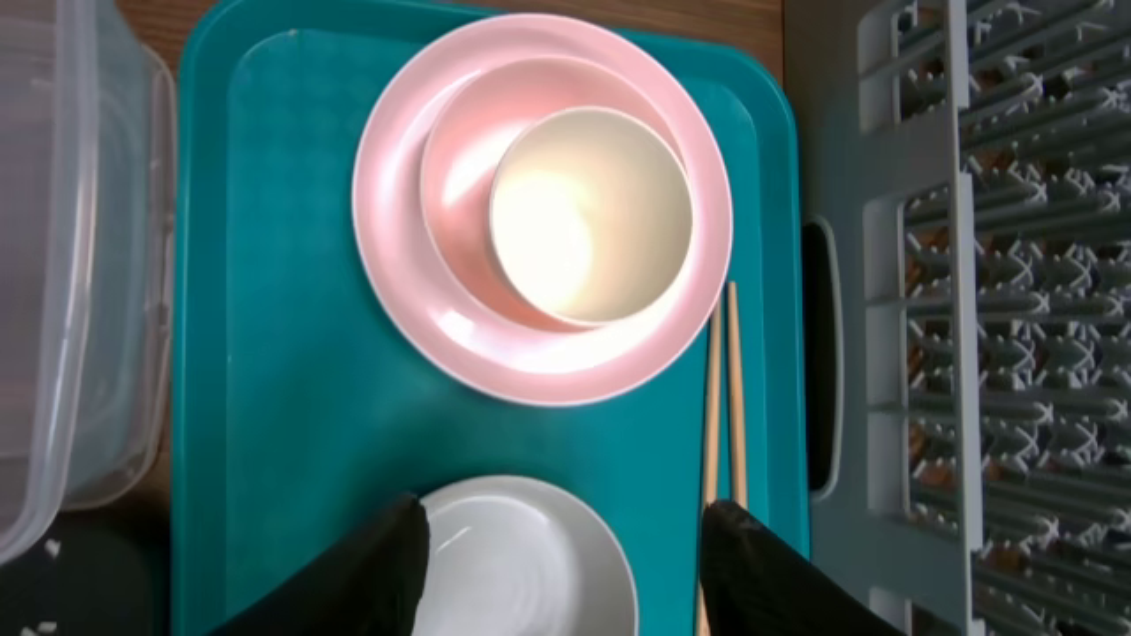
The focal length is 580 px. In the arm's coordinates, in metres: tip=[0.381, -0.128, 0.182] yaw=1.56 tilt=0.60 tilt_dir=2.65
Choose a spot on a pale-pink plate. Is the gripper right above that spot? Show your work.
Pale-pink plate: at (527, 364)
Going straight down, the gripper lands at: (442, 415)
Offset right in the picture ~ 0.037 m
Offset up in the picture ~ 0.024 m
Picture right, in the arm's axes = (cos(yaw), sin(yaw)) = (cos(1.56), sin(1.56)) = (0.011, 1.000)
Picture up, in the arm's axes = (-sin(yaw), cos(yaw)) = (-1.000, 0.011)
Move = offset right * picture right + offset up * picture up = 0.037 * (0.011, 1.000) + 0.024 * (-1.000, 0.011) = (-0.024, 0.037) m
New position = tip + move = (0.381, -0.128) + (-0.024, 0.037) = (0.357, -0.091) m
Distance to move = sqrt((-0.024)**2 + 0.037**2) = 0.044 m
Lined up (within 0.02 m)? 0.044 >= 0.02, so no
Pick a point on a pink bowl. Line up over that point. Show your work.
Pink bowl: at (536, 87)
Going straight down, the gripper lands at: (442, 415)
Offset right in the picture ~ 0.030 m
Offset up in the picture ~ 0.145 m
Picture right, in the arm's axes = (cos(yaw), sin(yaw)) = (cos(1.56), sin(1.56)) = (0.011, 1.000)
Picture up, in the arm's axes = (-sin(yaw), cos(yaw)) = (-1.000, 0.011)
Move = offset right * picture right + offset up * picture up = 0.030 * (0.011, 1.000) + 0.145 * (-1.000, 0.011) = (-0.145, 0.032) m
New position = tip + move = (0.381, -0.128) + (-0.145, 0.032) = (0.236, -0.096) m
Distance to move = sqrt((-0.145)**2 + 0.032**2) = 0.148 m
Lined up to begin with (within 0.02 m)? 0.148 >= 0.02, so no
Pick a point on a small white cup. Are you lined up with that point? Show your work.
Small white cup: at (587, 281)
Going straight down, the gripper lands at: (442, 415)
Offset right in the picture ~ 0.065 m
Offset up in the picture ~ 0.065 m
Picture right, in the arm's axes = (cos(yaw), sin(yaw)) = (cos(1.56), sin(1.56)) = (0.011, 1.000)
Picture up, in the arm's axes = (-sin(yaw), cos(yaw)) = (-1.000, 0.011)
Move = offset right * picture right + offset up * picture up = 0.065 * (0.011, 1.000) + 0.065 * (-1.000, 0.011) = (-0.064, 0.066) m
New position = tip + move = (0.381, -0.128) + (-0.064, 0.066) = (0.317, -0.062) m
Distance to move = sqrt((-0.064)**2 + 0.066**2) = 0.092 m
Lined up (within 0.02 m)? 0.092 >= 0.02, so no
